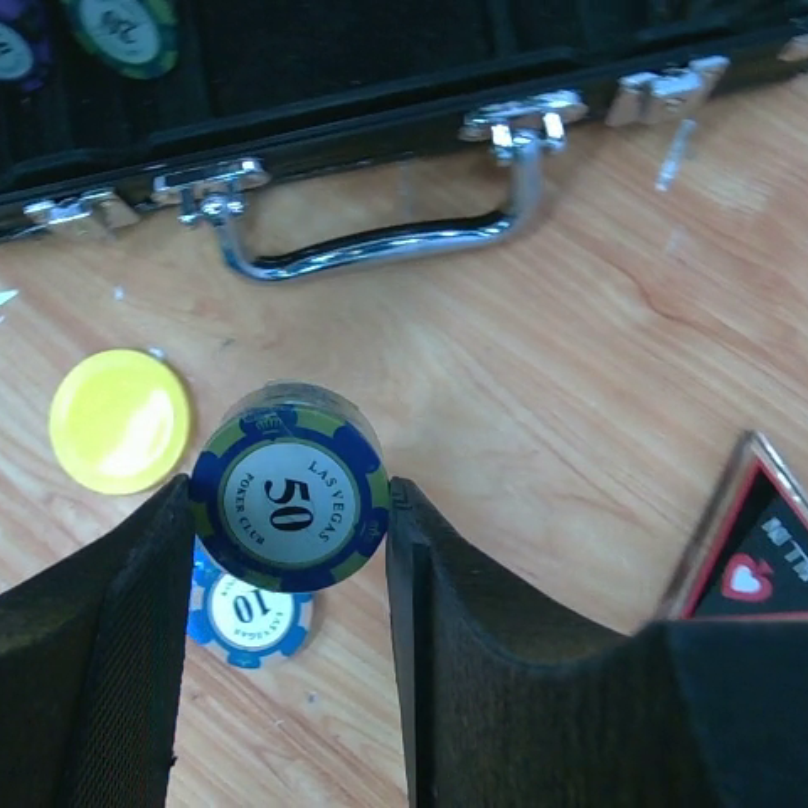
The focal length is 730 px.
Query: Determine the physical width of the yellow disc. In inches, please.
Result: Maybe 2.0 in.
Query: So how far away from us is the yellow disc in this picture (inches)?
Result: Maybe 9.7 in.
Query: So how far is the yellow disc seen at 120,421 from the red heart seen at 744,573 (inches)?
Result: Just about 8.1 in.
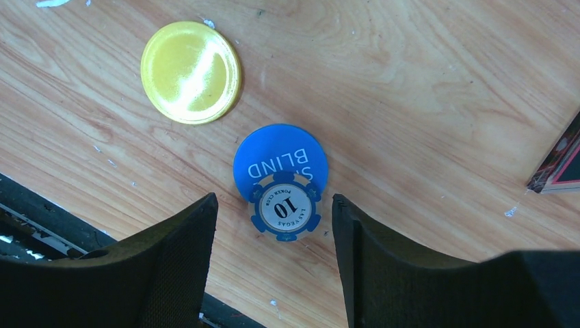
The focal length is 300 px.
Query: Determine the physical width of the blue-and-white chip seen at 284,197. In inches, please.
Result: Maybe 1.5 in.
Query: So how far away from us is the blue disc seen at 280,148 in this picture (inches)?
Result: Maybe 6.0 in.
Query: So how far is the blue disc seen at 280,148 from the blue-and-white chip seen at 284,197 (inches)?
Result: Just about 1.0 in.
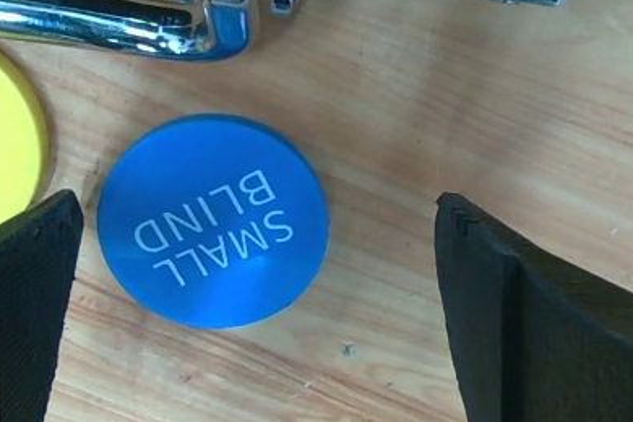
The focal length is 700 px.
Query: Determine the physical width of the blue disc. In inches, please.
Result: Maybe 1.9 in.
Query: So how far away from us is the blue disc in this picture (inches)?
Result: Maybe 5.9 in.
